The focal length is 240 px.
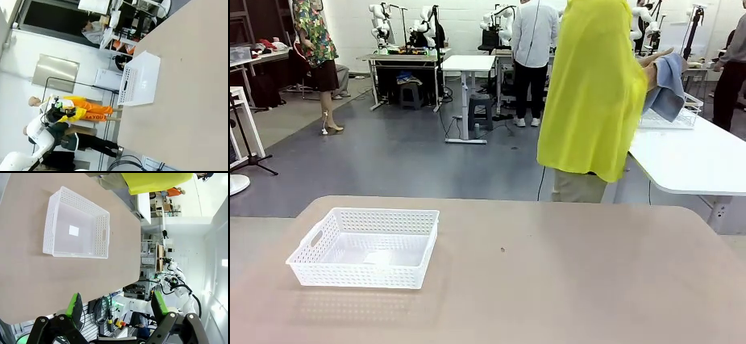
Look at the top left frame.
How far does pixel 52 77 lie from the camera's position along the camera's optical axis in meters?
4.507

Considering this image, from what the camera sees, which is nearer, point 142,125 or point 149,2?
point 142,125

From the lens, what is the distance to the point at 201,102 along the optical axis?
62.2 cm

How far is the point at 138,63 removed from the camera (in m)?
1.151

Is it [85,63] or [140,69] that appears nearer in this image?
[140,69]

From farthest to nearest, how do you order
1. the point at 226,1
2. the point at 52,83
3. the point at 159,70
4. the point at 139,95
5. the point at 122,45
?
the point at 52,83, the point at 122,45, the point at 139,95, the point at 159,70, the point at 226,1

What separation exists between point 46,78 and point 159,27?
3.699 meters

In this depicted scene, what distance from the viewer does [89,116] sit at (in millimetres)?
3977

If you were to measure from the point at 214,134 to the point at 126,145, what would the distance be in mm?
639

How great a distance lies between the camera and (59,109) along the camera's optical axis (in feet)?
4.155

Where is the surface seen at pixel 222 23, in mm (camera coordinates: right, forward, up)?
(294, 612, 182)

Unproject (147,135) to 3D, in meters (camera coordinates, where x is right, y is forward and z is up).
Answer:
(0.131, 0.912, -0.191)

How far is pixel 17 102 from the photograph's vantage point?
13.975 ft

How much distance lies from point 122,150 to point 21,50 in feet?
8.721

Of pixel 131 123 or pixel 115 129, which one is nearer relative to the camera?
pixel 131 123

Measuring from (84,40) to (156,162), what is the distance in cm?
397.4

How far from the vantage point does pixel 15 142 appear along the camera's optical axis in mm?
4133

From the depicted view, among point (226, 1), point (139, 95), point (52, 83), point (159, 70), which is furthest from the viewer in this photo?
point (52, 83)

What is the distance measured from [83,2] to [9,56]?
2.008 meters

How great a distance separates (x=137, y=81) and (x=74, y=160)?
11.356 ft

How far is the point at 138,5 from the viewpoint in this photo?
3518mm

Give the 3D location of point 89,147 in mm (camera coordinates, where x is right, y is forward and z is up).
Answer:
(-406, 3721, -968)

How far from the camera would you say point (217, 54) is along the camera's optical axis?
1.969ft
